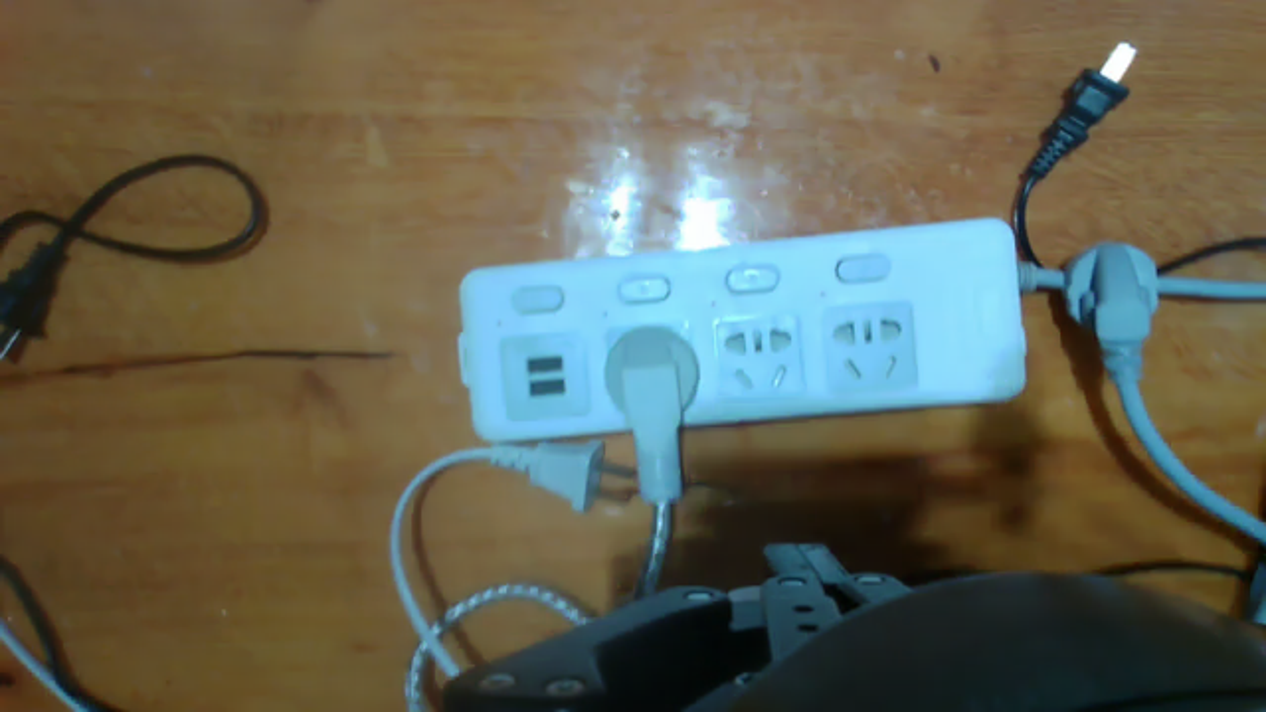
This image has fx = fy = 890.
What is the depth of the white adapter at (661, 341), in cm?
34.3
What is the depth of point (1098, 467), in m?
0.37
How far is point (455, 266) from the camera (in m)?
0.38
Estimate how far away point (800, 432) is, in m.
0.38
